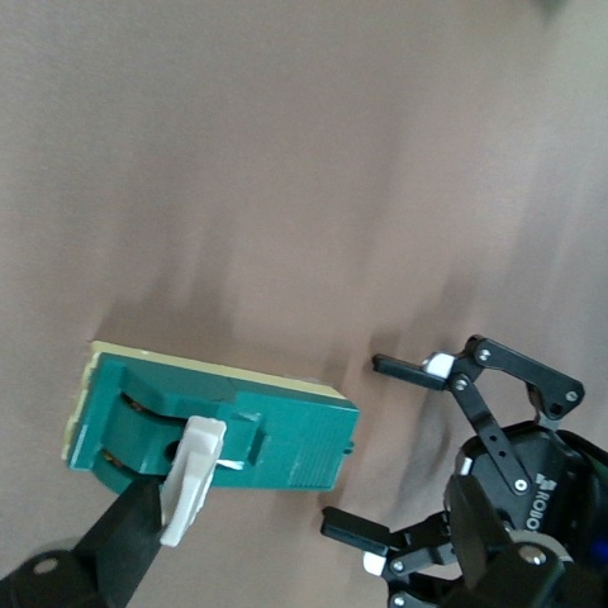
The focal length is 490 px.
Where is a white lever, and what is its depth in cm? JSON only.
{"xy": [190, 475], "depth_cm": 14.8}
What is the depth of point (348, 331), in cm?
26.0
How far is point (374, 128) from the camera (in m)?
0.240
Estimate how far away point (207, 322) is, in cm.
21.8
